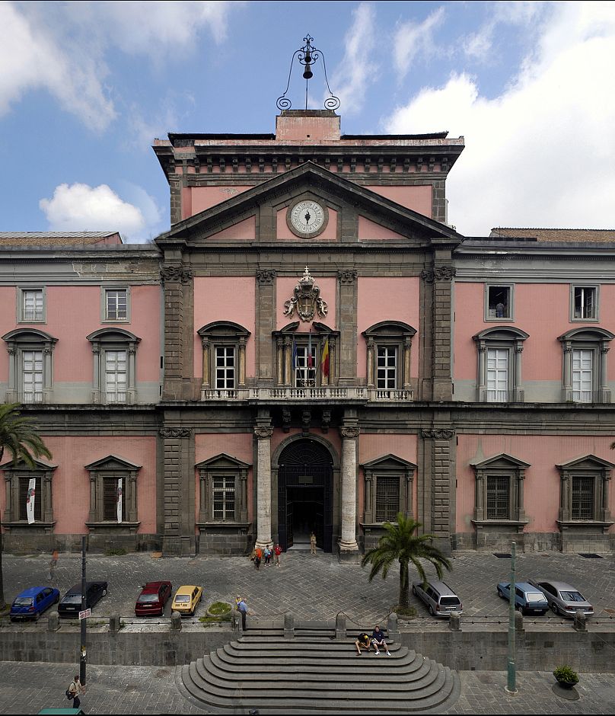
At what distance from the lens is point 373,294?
2591 cm

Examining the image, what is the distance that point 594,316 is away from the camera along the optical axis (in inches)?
1048

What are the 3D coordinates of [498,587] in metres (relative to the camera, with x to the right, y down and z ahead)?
(9.36, 11.26, 20.73)

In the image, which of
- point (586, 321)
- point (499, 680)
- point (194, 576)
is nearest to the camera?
point (499, 680)

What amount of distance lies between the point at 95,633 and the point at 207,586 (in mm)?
5388

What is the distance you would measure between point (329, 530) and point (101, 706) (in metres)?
13.6

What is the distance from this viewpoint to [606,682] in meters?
16.9

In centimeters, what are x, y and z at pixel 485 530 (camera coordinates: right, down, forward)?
(1081, 1049, 2570)

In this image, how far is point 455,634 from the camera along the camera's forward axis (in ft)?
57.2

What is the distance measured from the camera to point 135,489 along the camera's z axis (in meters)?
26.0

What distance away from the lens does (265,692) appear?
15.9 m

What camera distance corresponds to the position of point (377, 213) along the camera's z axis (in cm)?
2569

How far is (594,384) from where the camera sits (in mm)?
26438

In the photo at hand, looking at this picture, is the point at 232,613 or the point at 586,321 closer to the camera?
the point at 232,613

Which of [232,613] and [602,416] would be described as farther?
[602,416]

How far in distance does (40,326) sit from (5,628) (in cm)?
1654

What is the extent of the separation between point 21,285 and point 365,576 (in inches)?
1064

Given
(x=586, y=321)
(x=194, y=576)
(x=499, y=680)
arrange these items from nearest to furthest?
(x=499, y=680) < (x=194, y=576) < (x=586, y=321)

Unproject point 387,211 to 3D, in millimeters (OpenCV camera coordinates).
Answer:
(4806, -8769, 25281)

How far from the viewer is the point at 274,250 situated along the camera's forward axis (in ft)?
84.5

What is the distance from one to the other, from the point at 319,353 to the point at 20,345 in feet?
61.5

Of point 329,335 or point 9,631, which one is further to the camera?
point 329,335

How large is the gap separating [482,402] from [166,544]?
20.7 m
